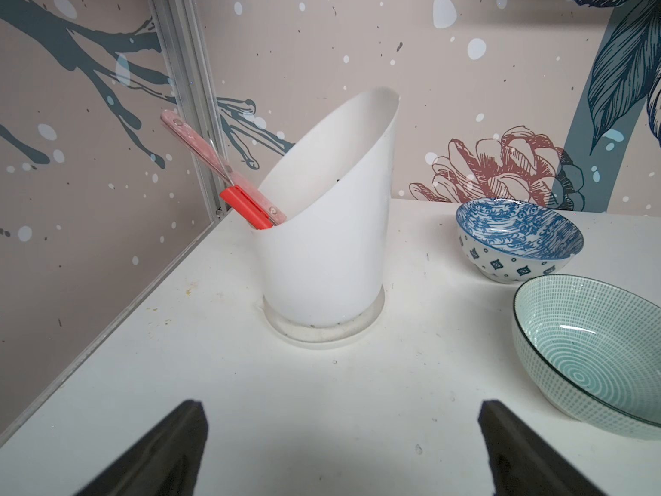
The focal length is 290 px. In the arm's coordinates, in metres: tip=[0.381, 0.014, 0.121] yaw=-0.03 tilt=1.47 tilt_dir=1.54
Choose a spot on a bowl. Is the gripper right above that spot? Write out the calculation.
Bowl: at (616, 362)
Where the gripper would land: below the image
Error right in the image ≈ 0.195 m
Error up in the image ≈ 0.079 m
Image right, in the arm's axes = (cos(yaw), sin(yaw)) = (cos(-0.03), sin(-0.03)) = (1.000, -0.030)
Image up, in the arm's axes = (-sin(yaw), cos(yaw)) = (0.030, 1.000)
Move = error right × image right + error up × image up = 0.195 × (1.000, -0.030) + 0.079 × (0.030, 1.000) = (0.197, 0.073) m
New position = tip + move = (0.381, 0.014) + (0.197, 0.073) = (0.578, 0.087) m
Length of the move = √(0.197² + 0.073²) = 0.210 m
Lined up (within 0.02 m)? 0.210 ≥ 0.02, so no
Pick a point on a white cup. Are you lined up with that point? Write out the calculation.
White cup: at (330, 158)
Where the gripper would land: below the image
Error right in the image ≈ -0.011 m
Error up in the image ≈ 0.207 m
Image right, in the arm's axes = (cos(yaw), sin(yaw)) = (cos(-0.03), sin(-0.03)) = (1.000, -0.030)
Image up, in the arm's axes = (-sin(yaw), cos(yaw)) = (0.030, 1.000)
Move = error right × image right + error up × image up = -0.011 × (1.000, -0.030) + 0.207 × (0.030, 1.000) = (-0.005, 0.207) m
New position = tip + move = (0.381, 0.014) + (-0.005, 0.207) = (0.376, 0.221) m
Length of the move = √((-0.005)² + 0.207²) = 0.207 m
Lined up (within 0.02 m)? 0.207 ≥ 0.02, so no
